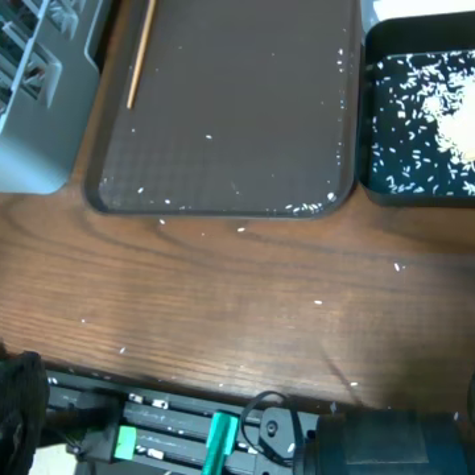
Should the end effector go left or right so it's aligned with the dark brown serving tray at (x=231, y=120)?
Should be left.

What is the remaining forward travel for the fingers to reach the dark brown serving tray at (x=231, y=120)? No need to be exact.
About 40 centimeters.

